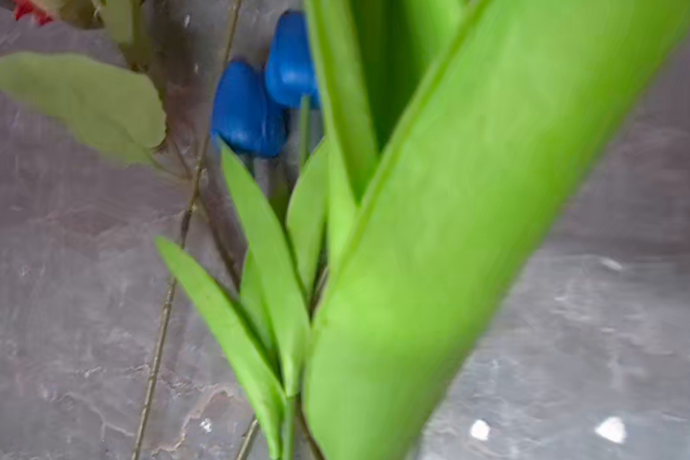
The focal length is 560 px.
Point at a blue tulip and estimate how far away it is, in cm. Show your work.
Position in the image: (247, 119)
Opposite edges: (214, 103), (284, 112)
Apparent size = √((284 − 214)² + (112 − 103)²) = 71 px
Real size ≈ 3.2 cm
Distance from the camera = focal length × real size / apparent size = 560 × 3.2 / 71 = 25.2 cm
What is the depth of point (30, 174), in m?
0.383
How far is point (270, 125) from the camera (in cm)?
26.4
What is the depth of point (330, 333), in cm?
6.8
